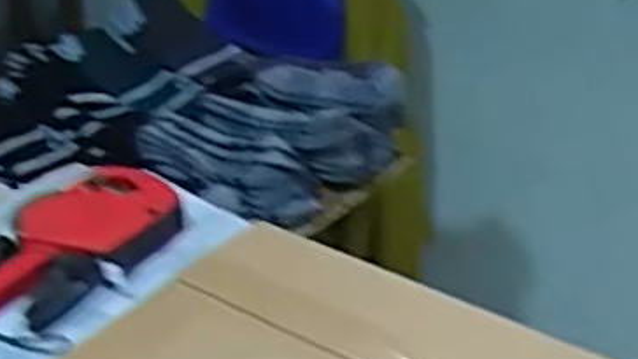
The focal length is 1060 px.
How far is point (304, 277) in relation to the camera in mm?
977

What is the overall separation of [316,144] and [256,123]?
83 mm

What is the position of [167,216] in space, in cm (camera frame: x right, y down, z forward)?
(-14.9, 3.6, 105.2)

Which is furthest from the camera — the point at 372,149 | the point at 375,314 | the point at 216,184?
the point at 372,149

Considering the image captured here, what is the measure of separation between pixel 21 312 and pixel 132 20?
0.76m

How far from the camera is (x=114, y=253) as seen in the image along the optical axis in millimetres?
1011

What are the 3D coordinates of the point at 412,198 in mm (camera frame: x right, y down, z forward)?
(130, 27, 1463)

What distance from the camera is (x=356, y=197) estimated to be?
139.2 centimetres

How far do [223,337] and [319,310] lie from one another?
0.298 ft

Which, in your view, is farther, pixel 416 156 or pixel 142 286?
pixel 416 156

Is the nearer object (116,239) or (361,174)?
(116,239)

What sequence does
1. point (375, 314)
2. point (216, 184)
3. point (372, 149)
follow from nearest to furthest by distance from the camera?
point (375, 314) → point (216, 184) → point (372, 149)

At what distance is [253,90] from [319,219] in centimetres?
23.9

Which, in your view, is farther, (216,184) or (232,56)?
(232,56)

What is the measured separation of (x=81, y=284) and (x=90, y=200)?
10.1cm

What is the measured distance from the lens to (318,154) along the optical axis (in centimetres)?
133.4

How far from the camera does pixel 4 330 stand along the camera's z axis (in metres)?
0.96

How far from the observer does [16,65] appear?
160.4 centimetres

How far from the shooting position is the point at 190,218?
1.08m

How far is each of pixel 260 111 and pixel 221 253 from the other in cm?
38.6

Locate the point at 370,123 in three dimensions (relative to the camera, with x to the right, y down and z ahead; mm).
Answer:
(68, -74, 1395)

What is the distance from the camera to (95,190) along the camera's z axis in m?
1.09

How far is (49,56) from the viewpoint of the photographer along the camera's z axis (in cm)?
158.6
